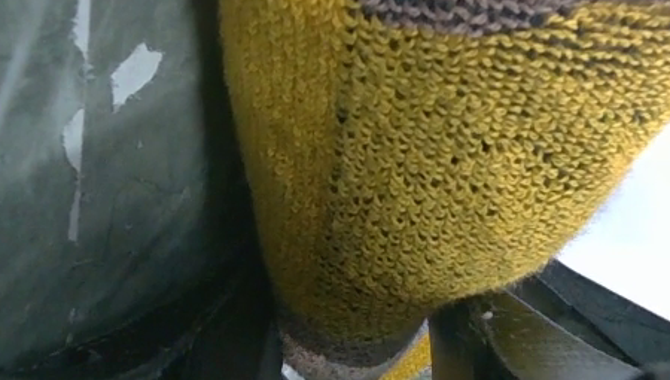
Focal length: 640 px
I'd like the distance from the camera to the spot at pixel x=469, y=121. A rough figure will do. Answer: 7 centimetres
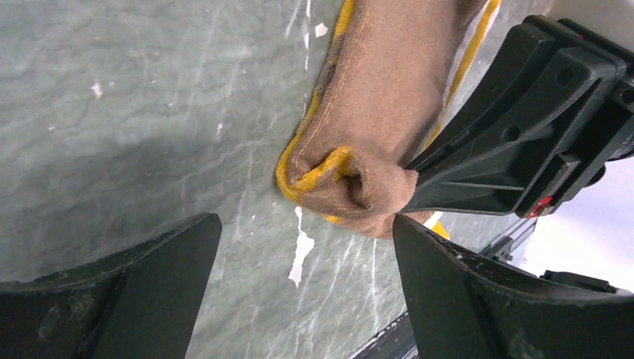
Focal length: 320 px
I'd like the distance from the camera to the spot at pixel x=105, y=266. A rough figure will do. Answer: 8 centimetres
